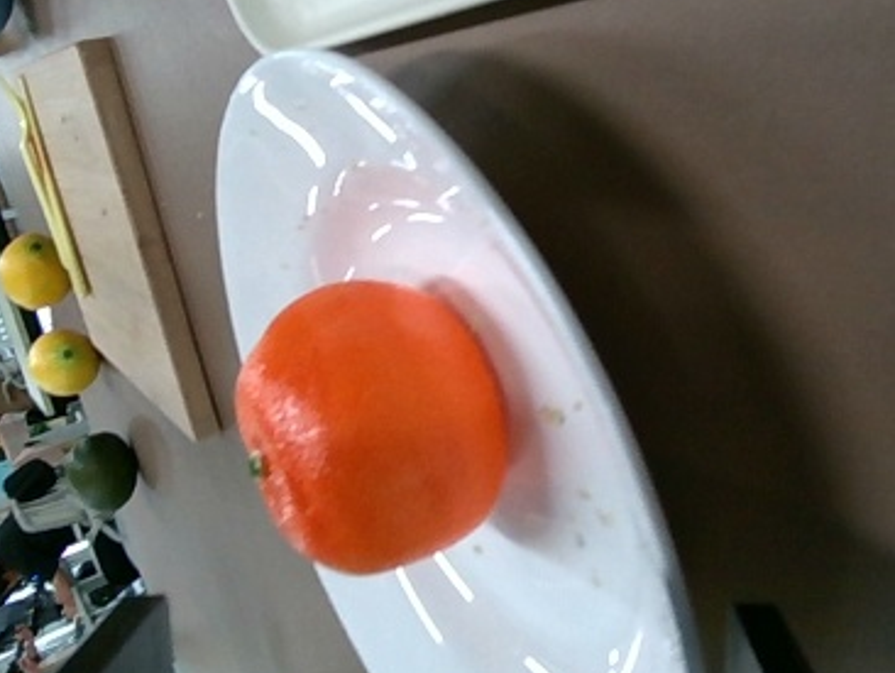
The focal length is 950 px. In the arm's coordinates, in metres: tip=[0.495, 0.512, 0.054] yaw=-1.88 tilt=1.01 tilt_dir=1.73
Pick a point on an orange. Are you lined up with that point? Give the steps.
Orange: at (370, 395)
Going straight down, the gripper lands at: (702, 484)
Gap right in the picture ≈ -0.063 m
Gap up in the picture ≈ 0.004 m
Picture right, in the arm's axes = (cos(yaw), sin(yaw)) = (cos(-1.88), sin(-1.88)) = (-0.304, -0.953)
Picture up, in the arm's axes = (-sin(yaw), cos(yaw)) = (0.953, -0.304)
Move = gap right × picture right + gap up × picture up = -0.063 × (-0.304, -0.953) + 0.004 × (0.953, -0.304) = (0.023, 0.059) m
Target = tip + move = (0.495, 0.512) + (0.023, 0.059) = (0.518, 0.571) m
Length of the move = √(0.023² + 0.059²) = 0.063 m
Lined up (within 0.02 m)? 0.063 ≥ 0.02, so no
